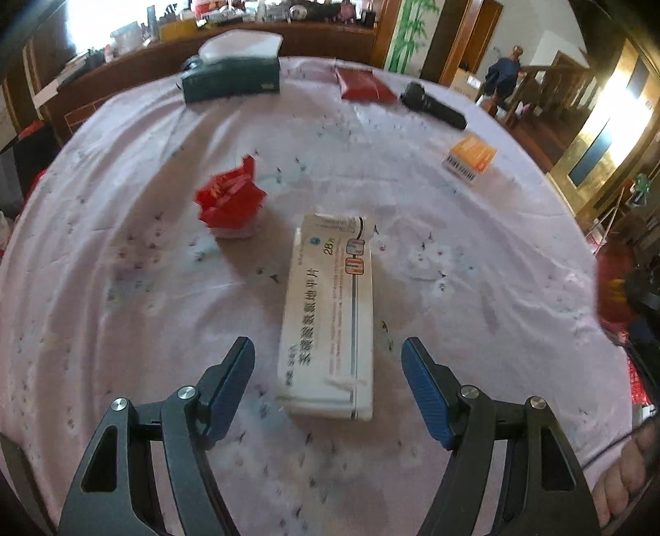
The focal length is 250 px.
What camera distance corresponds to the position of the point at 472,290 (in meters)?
0.178

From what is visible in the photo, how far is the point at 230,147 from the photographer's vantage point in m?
0.223

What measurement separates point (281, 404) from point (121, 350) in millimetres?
112

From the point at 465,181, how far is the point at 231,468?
33.3cm

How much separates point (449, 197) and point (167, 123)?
1.180 ft

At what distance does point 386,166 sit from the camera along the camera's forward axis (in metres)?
0.235

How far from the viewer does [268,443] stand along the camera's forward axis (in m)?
0.114

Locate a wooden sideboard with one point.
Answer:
(123, 61)

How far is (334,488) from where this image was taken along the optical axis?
10.5 centimetres

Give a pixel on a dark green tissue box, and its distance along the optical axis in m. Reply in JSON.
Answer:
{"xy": [233, 78], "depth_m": 0.260}

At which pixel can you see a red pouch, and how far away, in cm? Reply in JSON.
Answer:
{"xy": [364, 83], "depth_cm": 32.2}

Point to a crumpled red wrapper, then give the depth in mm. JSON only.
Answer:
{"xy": [231, 201], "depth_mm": 134}

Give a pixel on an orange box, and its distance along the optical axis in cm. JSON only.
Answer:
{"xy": [470, 159], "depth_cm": 23.4}

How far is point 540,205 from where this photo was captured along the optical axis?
26.5 centimetres

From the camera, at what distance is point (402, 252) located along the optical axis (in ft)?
0.610

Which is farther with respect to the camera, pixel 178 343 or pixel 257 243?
pixel 257 243

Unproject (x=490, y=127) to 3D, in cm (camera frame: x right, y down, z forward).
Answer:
(32.9, -29.8, 37.2)

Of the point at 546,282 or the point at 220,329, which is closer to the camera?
the point at 220,329

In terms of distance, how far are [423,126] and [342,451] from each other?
1.255 ft

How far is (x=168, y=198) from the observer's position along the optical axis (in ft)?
0.591

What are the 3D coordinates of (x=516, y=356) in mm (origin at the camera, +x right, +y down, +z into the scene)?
(151, 66, 154)

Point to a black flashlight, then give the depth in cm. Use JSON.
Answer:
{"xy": [433, 104], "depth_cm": 31.6}

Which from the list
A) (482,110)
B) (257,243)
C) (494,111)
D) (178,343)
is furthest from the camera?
(494,111)
